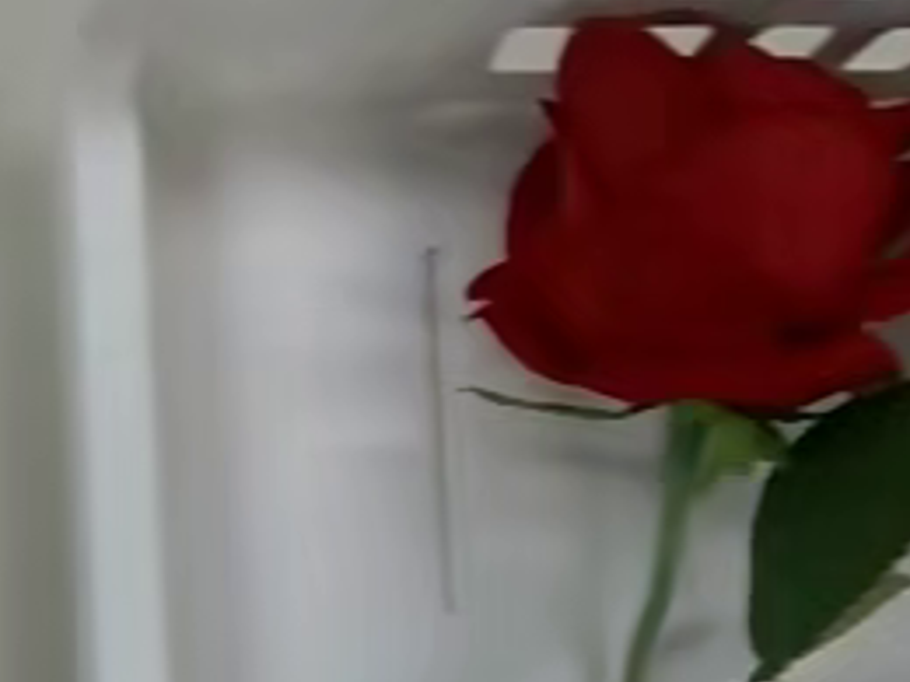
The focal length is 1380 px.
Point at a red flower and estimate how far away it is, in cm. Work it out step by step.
Location: (747, 225)
Opposite edges: (681, 401), (805, 63)
Apparent size = √((805 - 681)² + (401 - 63)²) = 360 px
Physical size ≈ 6.0 cm
Depth = focal length · physical size / apparent size = 1380 · 6.0 / 360 = 23.0 cm
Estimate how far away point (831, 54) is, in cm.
25.7
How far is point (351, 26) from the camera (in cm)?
23.6
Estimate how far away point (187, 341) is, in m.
0.275
